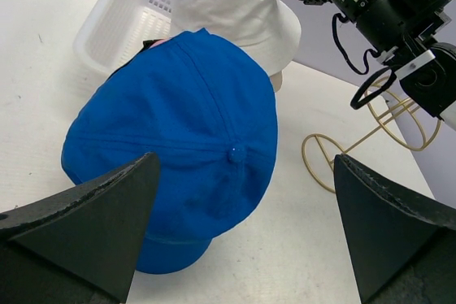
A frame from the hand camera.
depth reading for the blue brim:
33.3cm
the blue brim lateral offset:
9.9cm to the left
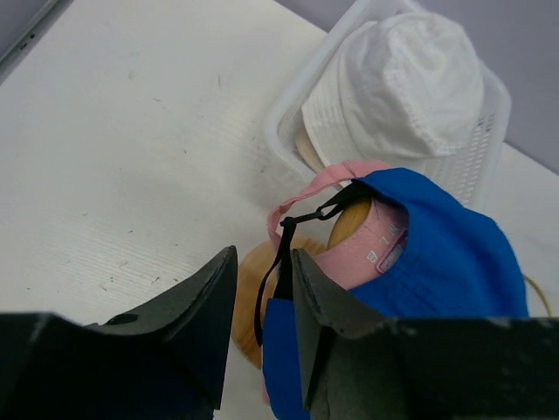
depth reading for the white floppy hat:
35.1cm
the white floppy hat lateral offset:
12.3cm to the right
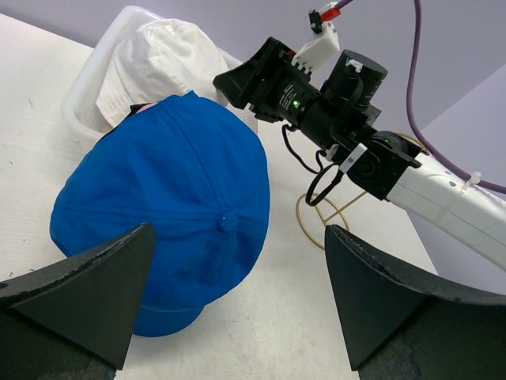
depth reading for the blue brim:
33.8cm
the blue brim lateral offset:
10.2cm to the left
